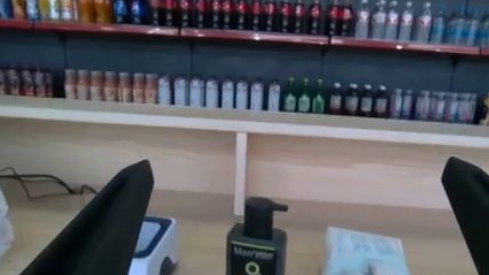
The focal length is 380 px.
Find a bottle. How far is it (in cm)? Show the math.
Position in the image: (255, 239)
Edges: (227, 257), (284, 258)
Span in the image = √((284 - 227)² + (258 - 257)²) = 57 px
Physical span ≈ 5.7 cm
Distance = focal length · physical span / span in the image = 380 · 5.7 / 57 = 38.0 cm
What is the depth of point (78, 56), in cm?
214.4
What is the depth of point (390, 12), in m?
1.899
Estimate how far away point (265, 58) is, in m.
2.150
